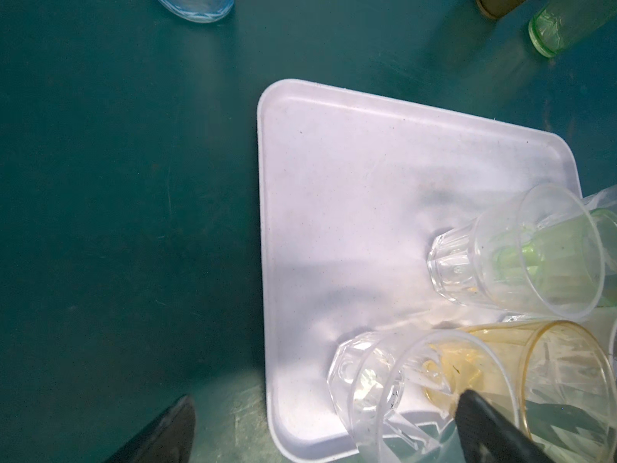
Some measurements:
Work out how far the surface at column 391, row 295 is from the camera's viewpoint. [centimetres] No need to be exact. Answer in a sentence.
The depth is 21 centimeters.
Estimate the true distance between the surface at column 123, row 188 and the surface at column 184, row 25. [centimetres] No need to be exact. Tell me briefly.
Around 13 centimeters, point to point.
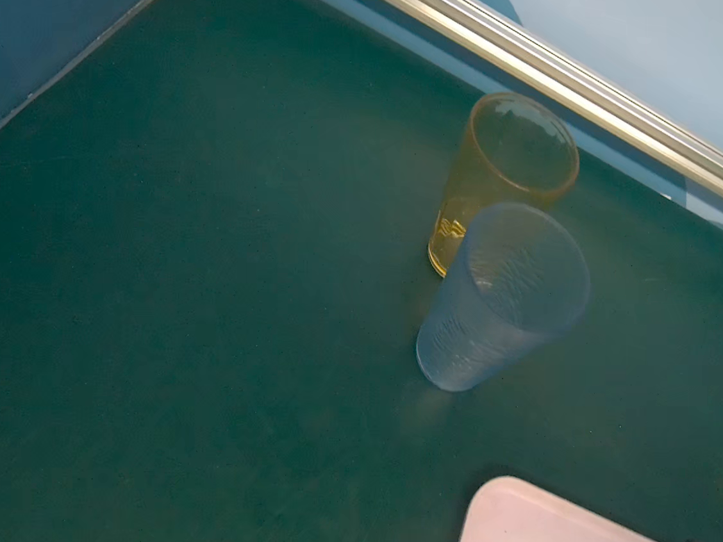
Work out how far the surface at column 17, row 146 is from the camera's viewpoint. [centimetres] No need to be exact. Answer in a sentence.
The depth is 38 centimeters.
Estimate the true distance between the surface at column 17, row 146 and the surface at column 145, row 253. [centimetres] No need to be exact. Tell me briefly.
Around 12 centimeters, point to point.
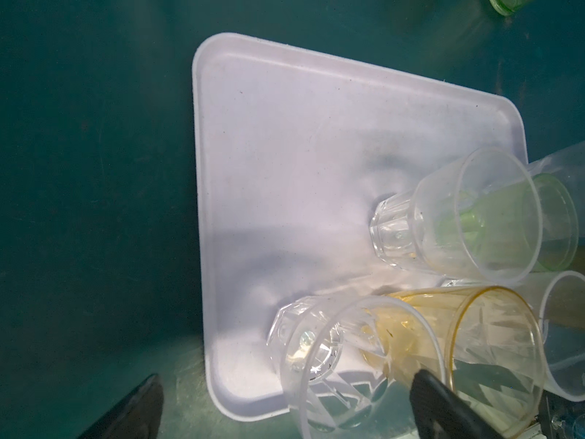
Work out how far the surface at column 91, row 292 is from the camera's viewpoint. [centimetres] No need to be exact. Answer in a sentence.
The depth is 15 centimeters.
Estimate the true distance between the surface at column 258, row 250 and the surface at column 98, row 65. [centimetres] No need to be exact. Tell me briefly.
Around 16 centimeters, point to point.
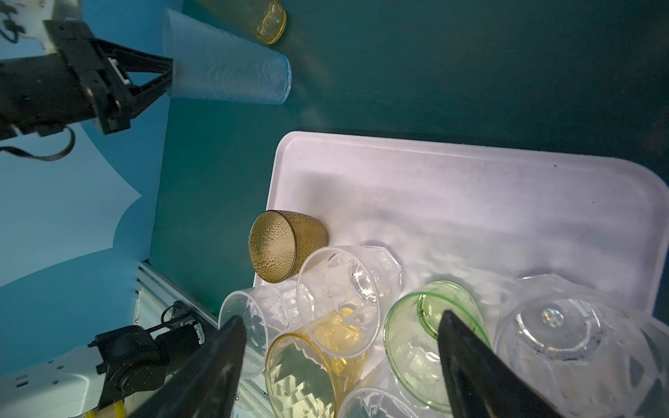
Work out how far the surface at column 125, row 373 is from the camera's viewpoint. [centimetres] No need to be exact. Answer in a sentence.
The depth is 33 centimeters.
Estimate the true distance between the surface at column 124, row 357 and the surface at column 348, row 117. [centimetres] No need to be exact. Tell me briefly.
Around 44 centimeters, point to point.
